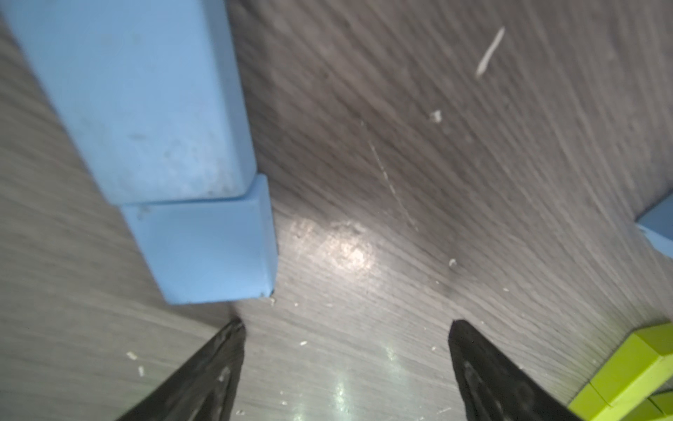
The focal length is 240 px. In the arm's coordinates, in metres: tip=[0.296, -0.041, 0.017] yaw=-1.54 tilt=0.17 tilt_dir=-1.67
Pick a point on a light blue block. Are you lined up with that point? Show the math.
Light blue block: at (134, 63)
Spot straight below the gripper: (339, 320)
Gap right in the image ~ -0.035 m
Gap up in the image ~ 0.090 m
Image right, in the arm's axes = (cos(yaw), sin(yaw)) = (cos(-1.54), sin(-1.54)) = (0.031, -1.000)
Image up, in the arm's axes = (-sin(yaw), cos(yaw)) = (1.000, 0.031)
Move = gap right * image right + gap up * image up = -0.035 * (0.031, -1.000) + 0.090 * (1.000, 0.031) = (0.089, 0.038) m
Goal = tip + move = (0.296, -0.041) + (0.089, 0.038) = (0.385, -0.003) m
Length of the move = sqrt(0.089**2 + 0.038**2) = 0.097 m
Lined up (within 0.02 m)? 0.097 >= 0.02, so no
